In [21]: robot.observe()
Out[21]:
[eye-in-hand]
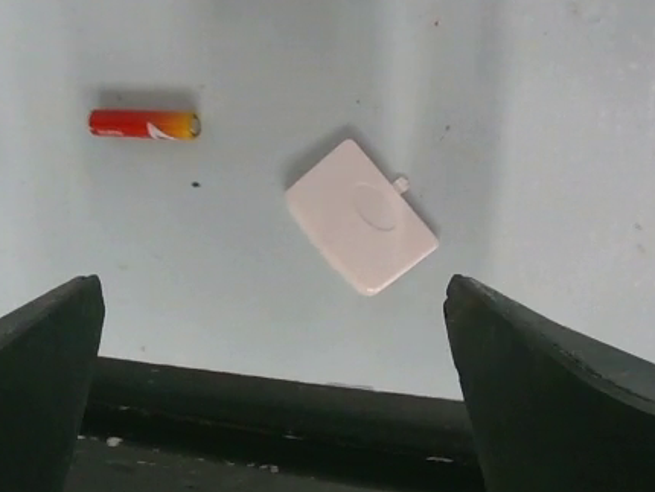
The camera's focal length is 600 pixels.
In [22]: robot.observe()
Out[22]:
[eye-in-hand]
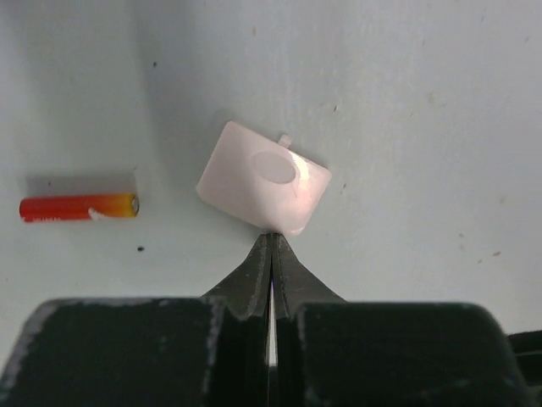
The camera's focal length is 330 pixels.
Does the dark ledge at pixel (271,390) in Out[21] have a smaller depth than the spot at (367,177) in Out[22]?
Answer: nope
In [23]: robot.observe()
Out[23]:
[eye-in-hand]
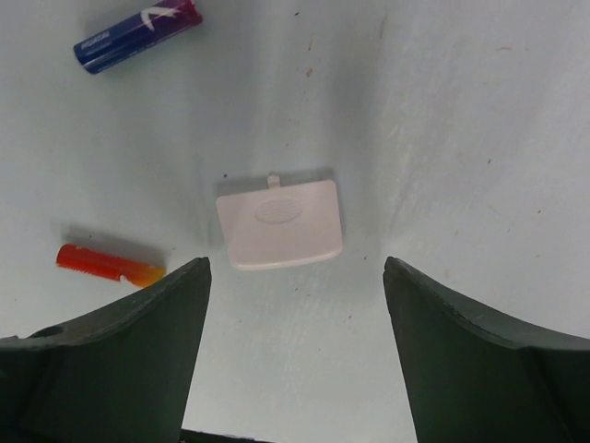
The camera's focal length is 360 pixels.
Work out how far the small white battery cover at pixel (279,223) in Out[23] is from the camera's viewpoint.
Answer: 15.4 cm
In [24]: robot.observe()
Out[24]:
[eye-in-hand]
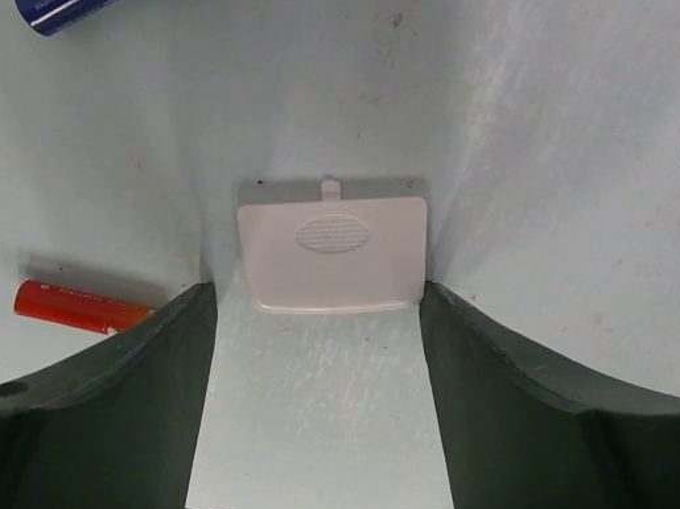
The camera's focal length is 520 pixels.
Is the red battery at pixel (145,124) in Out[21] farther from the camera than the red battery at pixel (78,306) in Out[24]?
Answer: yep
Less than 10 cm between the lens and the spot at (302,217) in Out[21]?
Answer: nope
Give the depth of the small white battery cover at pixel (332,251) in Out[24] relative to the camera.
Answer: 14.5 cm
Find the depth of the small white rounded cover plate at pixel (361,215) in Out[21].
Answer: 21.4 cm
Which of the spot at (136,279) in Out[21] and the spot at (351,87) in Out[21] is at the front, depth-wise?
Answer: the spot at (351,87) in Out[21]
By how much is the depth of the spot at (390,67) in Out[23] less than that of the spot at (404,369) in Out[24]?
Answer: 4.2 cm
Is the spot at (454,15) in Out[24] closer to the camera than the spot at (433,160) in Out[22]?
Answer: yep
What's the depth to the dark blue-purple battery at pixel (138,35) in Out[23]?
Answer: 11.6 cm
